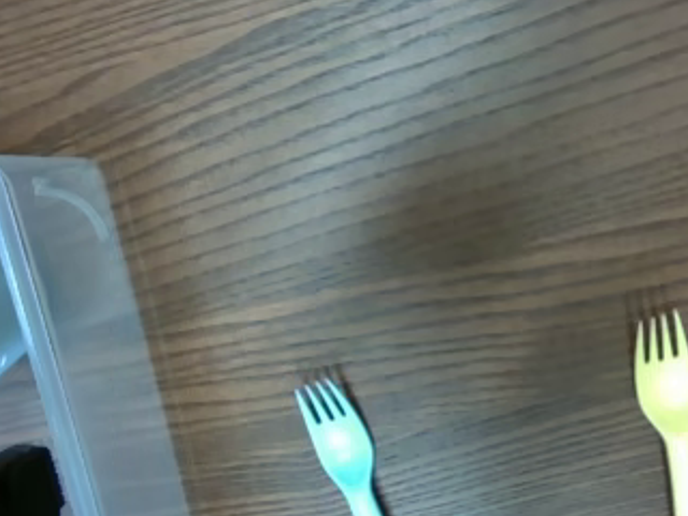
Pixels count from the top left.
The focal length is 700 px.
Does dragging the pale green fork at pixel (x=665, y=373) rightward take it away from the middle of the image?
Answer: Yes.
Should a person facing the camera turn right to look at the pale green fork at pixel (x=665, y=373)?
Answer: No.
